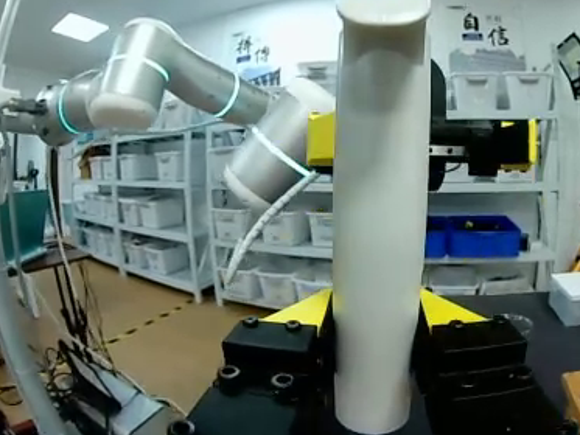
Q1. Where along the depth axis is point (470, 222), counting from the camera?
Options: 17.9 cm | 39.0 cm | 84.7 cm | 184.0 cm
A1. 184.0 cm

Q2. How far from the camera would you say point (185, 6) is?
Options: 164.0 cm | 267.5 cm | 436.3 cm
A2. 267.5 cm

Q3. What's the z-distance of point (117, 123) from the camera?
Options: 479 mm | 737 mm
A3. 479 mm

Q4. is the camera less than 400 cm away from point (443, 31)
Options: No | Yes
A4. Yes

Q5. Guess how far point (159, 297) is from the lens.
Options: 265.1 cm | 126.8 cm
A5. 265.1 cm

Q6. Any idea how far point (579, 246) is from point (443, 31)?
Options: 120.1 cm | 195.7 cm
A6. 195.7 cm

